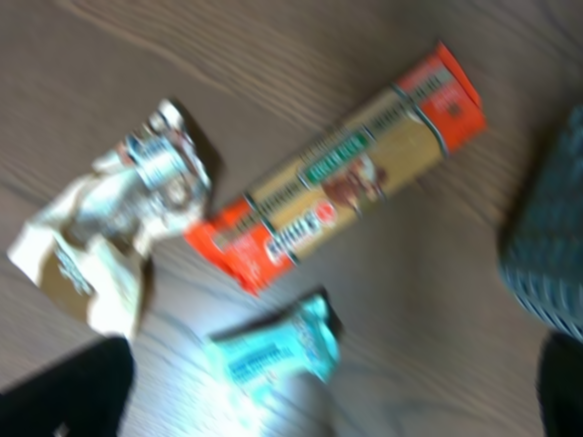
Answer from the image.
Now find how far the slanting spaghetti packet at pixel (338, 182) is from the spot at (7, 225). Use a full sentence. A string stretched from the spot at (7, 225) to the slanting spaghetti packet at pixel (338, 182) would measure 34.0 cm.
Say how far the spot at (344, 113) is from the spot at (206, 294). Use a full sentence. As the crow flies, the spot at (344, 113) to the spot at (206, 294) is 23.4 cm.
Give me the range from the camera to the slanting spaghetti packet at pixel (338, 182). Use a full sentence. From the look of it, the slanting spaghetti packet at pixel (338, 182) is 36.9 cm from the camera.
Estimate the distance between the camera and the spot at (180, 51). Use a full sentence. The range from the camera to the spot at (180, 51) is 41.4 cm.
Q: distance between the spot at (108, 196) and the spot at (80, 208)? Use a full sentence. The distance from the spot at (108, 196) to the spot at (80, 208) is 3.6 cm.
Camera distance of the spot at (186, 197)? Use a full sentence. In this image, the depth of the spot at (186, 197) is roughly 36.6 cm.
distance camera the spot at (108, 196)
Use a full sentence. The photo places the spot at (108, 196) at a depth of 38.6 cm.
